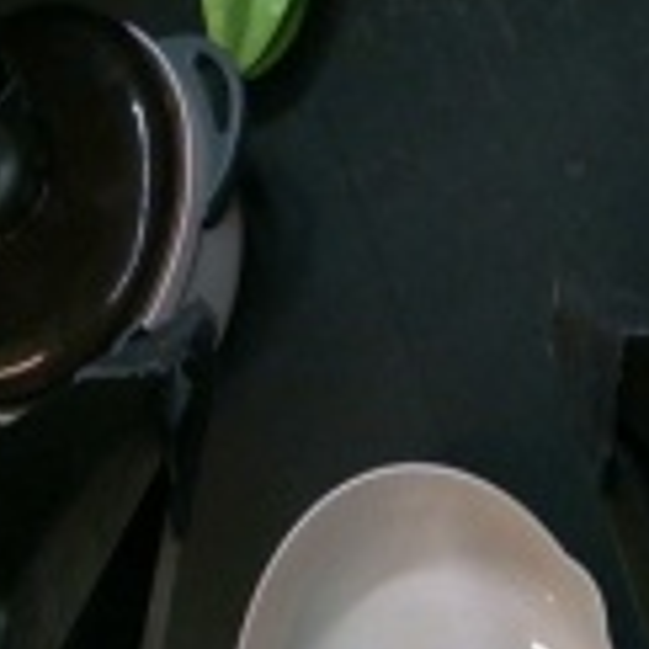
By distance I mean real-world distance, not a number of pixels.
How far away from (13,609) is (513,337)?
0.208 metres

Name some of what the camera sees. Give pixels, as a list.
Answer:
- pot [34, 199]

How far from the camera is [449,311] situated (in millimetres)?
272

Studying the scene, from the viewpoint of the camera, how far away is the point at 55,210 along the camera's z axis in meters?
0.269

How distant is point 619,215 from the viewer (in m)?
0.255

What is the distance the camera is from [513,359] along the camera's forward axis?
10.28 inches

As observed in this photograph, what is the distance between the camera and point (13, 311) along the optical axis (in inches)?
10.54

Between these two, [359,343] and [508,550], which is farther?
[359,343]

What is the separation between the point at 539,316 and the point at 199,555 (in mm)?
130

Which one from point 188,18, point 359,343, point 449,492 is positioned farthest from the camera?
point 188,18

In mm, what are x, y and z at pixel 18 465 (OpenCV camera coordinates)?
(-33, 11, 93)

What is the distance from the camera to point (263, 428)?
0.962ft

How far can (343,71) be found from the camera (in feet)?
1.008

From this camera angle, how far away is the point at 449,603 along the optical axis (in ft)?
0.822

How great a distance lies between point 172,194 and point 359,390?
78mm

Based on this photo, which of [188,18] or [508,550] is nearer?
[508,550]

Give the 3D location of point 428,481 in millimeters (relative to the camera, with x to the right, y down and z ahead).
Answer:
(29, 33, 239)
